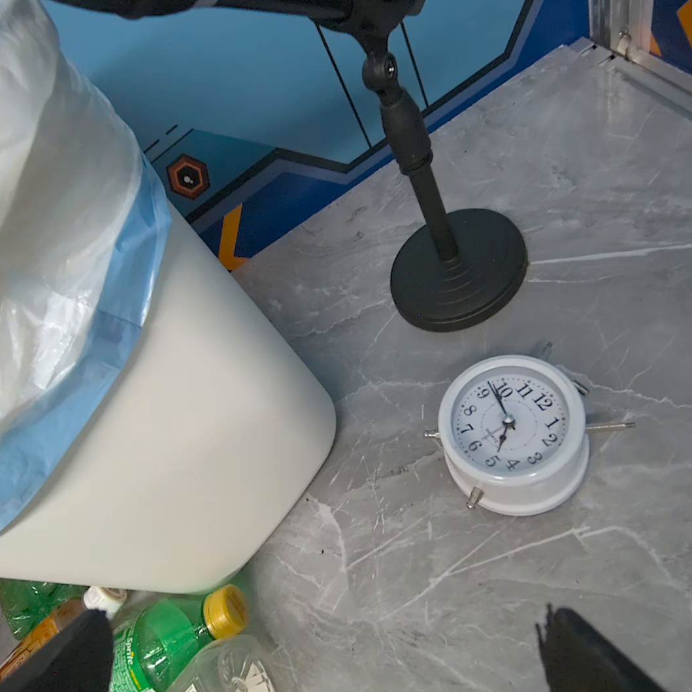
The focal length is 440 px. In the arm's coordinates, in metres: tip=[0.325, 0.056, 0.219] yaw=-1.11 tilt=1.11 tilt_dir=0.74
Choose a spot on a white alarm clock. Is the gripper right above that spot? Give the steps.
White alarm clock: pixel (512, 406)
Where the gripper would land: (501, 663)
Error right in the picture: about 0.041 m
Error up in the picture: about 0.125 m
Picture right, in the arm's axes = (cos(yaw), sin(yaw)) = (cos(-1.11), sin(-1.11)) = (0.445, -0.896)
Picture up, in the arm's axes = (-sin(yaw), cos(yaw)) = (0.896, 0.445)
Move = error right * picture right + error up * picture up = 0.041 * (0.445, -0.896) + 0.125 * (0.896, 0.445) = (0.130, 0.019) m
New position = tip + move = (0.325, 0.056) + (0.130, 0.019) = (0.455, 0.075) m
Distance to move = sqrt(0.130^2 + 0.019^2) = 0.131 m
Lined up (within 0.02 m)? 0.131 >= 0.02, so no
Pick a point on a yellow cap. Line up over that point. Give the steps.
Yellow cap: pixel (225, 608)
Where the gripper would land: (501, 663)
Error right in the picture: about -0.167 m
Error up in the picture: about 0.034 m
Picture right, in the arm's axes = (cos(yaw), sin(yaw)) = (cos(-1.11), sin(-1.11)) = (0.445, -0.896)
Picture up, in the arm's axes = (-sin(yaw), cos(yaw)) = (0.896, 0.445)
Move = error right * picture right + error up * picture up = -0.167 * (0.445, -0.896) + 0.034 * (0.896, 0.445) = (-0.044, 0.165) m
New position = tip + move = (0.325, 0.056) + (-0.044, 0.165) = (0.281, 0.221) m
Distance to move = sqrt((-0.044)^2 + 0.165^2) = 0.171 m
Lined up before the move (within 0.02 m)? 0.171 >= 0.02, so no
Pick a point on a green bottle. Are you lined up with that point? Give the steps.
Green bottle: pixel (159, 638)
Where the gripper would land: (501, 663)
Error right in the picture: about -0.212 m
Error up in the picture: about 0.017 m
Picture right, in the arm's axes = (cos(yaw), sin(yaw)) = (cos(-1.11), sin(-1.11)) = (0.445, -0.896)
Picture up, in the arm's axes = (-sin(yaw), cos(yaw)) = (0.896, 0.445)
Move = error right * picture right + error up * picture up = -0.212 * (0.445, -0.896) + 0.017 * (0.896, 0.445) = (-0.079, 0.198) m
New position = tip + move = (0.325, 0.056) + (-0.079, 0.198) = (0.246, 0.254) m
Distance to move = sqrt((-0.079)^2 + 0.198^2) = 0.213 m
Lined up (within 0.02 m)? 0.213 >= 0.02, so no
